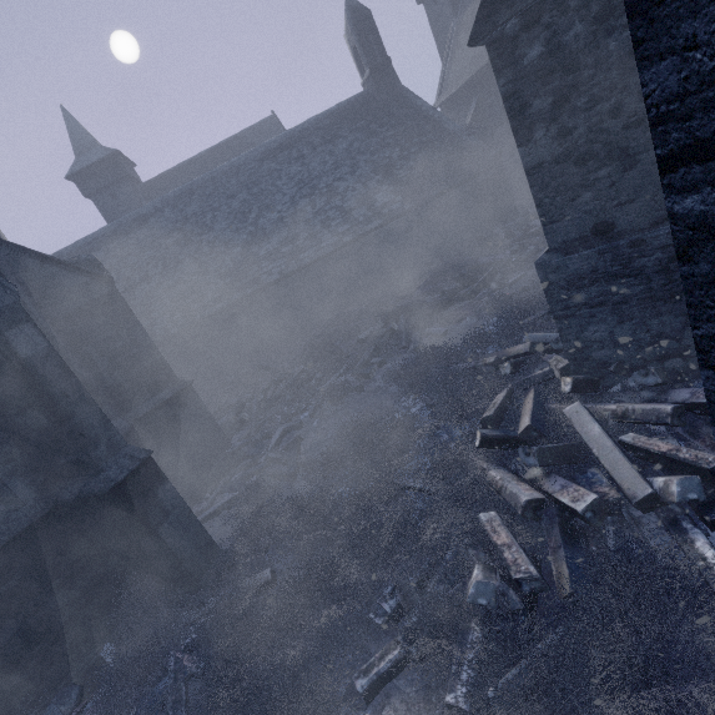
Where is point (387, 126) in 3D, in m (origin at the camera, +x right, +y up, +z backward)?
(1.45, 11.61, -20.53)

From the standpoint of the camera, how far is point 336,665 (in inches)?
155

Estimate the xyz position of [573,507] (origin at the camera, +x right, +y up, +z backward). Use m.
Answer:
(2.01, -1.41, -3.79)

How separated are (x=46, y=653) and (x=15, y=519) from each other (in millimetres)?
1689

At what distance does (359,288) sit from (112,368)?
12.2 metres

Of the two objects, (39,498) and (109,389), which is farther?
(109,389)

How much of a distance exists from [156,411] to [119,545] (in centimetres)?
321

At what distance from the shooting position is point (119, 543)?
17.2ft

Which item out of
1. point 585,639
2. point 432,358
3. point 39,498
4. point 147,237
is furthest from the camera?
point 147,237

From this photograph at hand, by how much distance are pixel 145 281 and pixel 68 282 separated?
41.2 ft

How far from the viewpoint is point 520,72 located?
14.1ft

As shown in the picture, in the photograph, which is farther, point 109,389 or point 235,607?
point 109,389

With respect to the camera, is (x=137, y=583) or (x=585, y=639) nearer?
(x=585, y=639)

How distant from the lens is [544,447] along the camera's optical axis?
4.43 meters

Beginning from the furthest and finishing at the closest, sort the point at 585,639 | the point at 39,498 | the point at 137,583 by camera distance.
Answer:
the point at 137,583, the point at 39,498, the point at 585,639

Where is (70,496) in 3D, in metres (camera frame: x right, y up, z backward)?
(-3.71, -1.79, -4.95)

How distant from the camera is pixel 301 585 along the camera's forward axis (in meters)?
4.75

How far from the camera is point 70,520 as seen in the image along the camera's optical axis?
514 cm

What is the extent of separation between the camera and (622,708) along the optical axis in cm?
274

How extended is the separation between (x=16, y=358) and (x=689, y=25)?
19.2ft

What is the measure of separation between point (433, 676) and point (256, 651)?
1.90 m

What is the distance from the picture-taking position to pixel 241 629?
14.9 feet

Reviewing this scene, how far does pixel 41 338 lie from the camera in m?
4.69
